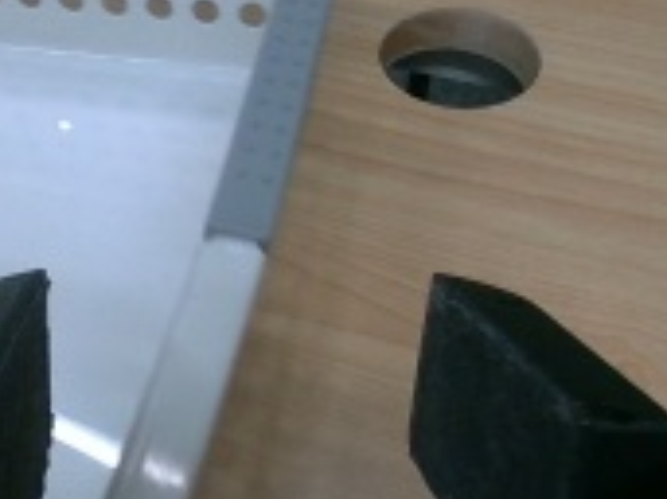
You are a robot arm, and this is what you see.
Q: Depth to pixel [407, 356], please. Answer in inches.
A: approximately 8.6 in
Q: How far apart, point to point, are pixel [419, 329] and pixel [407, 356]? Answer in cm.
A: approximately 0.9 cm
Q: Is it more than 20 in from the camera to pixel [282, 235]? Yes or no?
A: no
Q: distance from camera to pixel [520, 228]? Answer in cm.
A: approximately 24.6 cm
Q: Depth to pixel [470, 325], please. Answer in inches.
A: approximately 3.7 in
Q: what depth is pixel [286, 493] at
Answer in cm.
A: approximately 19.2 cm
